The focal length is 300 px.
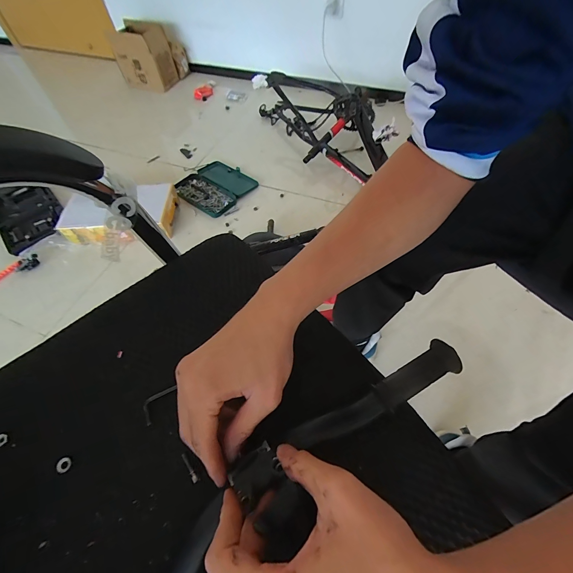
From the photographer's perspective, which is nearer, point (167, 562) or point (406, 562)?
point (406, 562)

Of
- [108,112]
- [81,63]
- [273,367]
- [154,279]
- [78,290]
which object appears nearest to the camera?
[273,367]

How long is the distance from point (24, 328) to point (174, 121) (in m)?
1.12

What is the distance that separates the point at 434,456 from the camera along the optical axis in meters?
0.26

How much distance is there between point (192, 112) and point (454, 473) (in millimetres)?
1731

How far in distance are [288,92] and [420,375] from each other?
5.685ft

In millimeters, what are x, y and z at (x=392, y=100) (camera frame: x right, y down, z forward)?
(502, -881, 1414)

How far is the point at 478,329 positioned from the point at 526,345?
0.351 feet

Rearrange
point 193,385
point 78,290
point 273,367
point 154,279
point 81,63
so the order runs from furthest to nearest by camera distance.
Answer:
point 81,63, point 78,290, point 154,279, point 273,367, point 193,385

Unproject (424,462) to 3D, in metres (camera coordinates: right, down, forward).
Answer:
(0.117, 0.149, 0.253)

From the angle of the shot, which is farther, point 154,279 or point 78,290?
point 78,290

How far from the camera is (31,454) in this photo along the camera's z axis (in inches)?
10.83

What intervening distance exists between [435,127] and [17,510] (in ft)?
1.55

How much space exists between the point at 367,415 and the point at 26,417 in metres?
0.32

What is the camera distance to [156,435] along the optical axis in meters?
0.28

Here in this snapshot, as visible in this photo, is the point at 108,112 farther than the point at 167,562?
Yes

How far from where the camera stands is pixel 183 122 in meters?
1.45

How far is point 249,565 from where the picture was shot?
16.0 cm

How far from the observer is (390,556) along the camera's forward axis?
0.14m

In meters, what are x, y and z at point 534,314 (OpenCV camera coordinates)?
(0.662, 0.074, 0.797)

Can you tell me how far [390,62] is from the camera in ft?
4.62

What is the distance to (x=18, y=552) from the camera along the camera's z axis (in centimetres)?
23.8

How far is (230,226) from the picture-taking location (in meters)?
1.05
